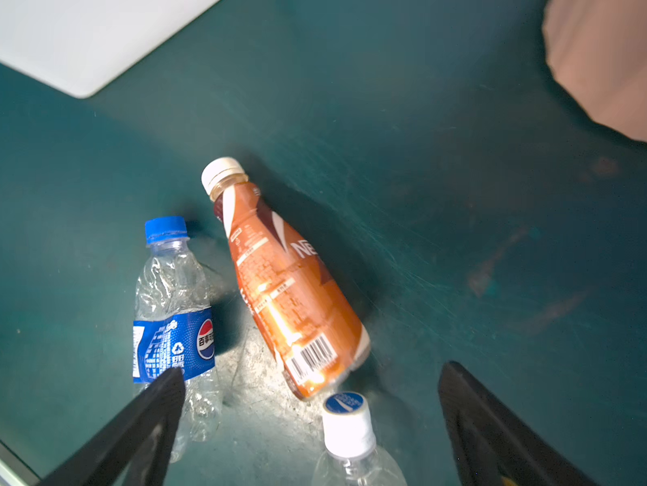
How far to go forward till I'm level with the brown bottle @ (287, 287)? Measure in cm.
About 6.8 centimeters.
